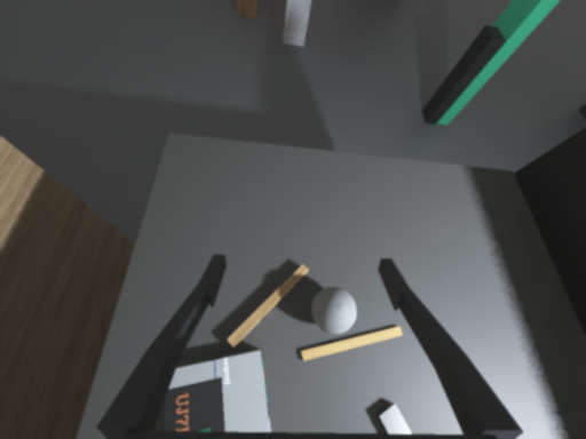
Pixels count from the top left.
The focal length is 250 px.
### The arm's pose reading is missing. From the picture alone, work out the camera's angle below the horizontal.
63°

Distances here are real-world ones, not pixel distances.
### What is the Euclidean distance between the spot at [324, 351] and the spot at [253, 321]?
3.9 inches

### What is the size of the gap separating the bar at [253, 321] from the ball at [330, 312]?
1.2 inches

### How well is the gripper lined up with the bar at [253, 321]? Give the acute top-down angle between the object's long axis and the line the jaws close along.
46°

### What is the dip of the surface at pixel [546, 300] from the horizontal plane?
0°

